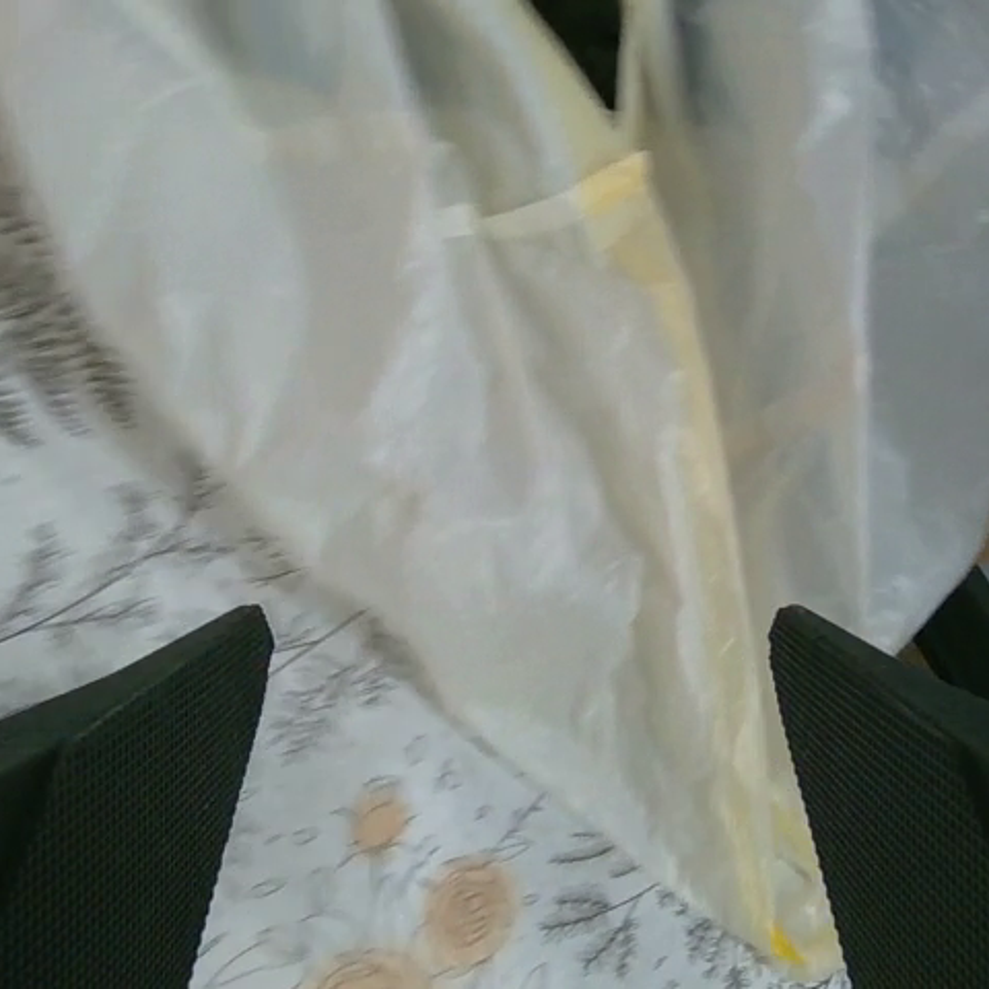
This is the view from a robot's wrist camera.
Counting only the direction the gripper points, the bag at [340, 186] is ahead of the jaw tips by 13.2 centimeters.
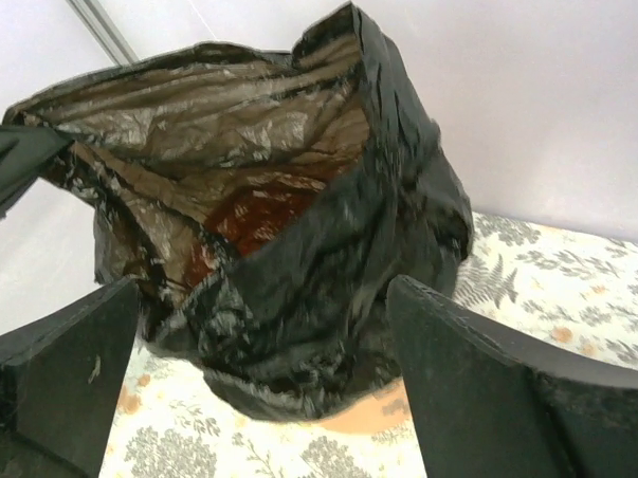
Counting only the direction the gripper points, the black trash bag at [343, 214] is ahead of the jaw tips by 7.7 centimeters.
